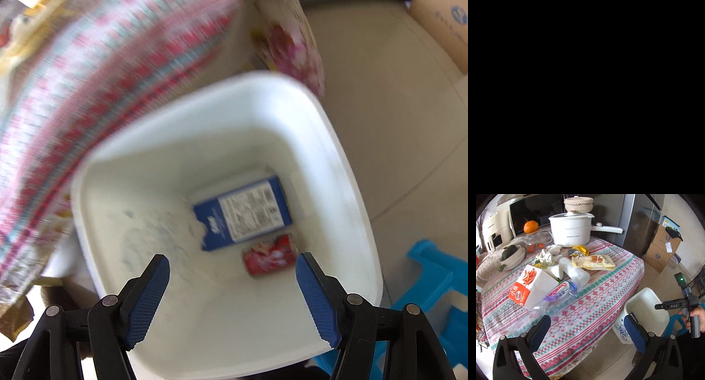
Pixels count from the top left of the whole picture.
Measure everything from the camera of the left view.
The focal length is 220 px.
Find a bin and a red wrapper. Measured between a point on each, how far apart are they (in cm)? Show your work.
Bin: at (336, 163), depth: about 14.2 cm
Red wrapper: at (269, 254), depth: about 34.9 cm
Offset in the image plane: about 11.9 cm
Depth offset = 34.9 - 14.2 = 20.7 cm
Total distance = sqrt(offset in the image plane^2 + depth offset^2) = sqrt(11.9^2 + 20.7^2) = 23.9 cm
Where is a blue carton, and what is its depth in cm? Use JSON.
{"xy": [245, 213], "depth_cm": 37.9}
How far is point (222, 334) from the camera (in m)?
0.204
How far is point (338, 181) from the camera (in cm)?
14.5
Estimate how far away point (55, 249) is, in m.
0.207
